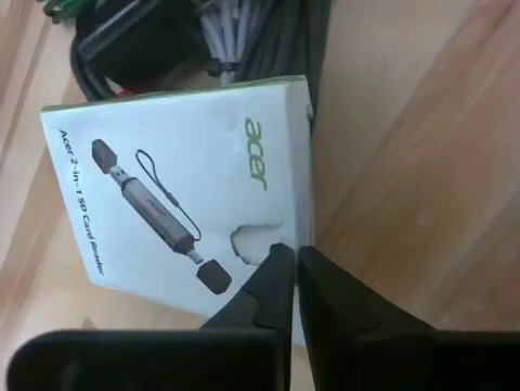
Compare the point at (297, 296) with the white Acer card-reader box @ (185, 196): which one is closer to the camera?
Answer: the point at (297, 296)
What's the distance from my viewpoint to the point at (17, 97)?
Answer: about 240mm
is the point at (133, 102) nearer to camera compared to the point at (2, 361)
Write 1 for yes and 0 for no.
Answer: 1
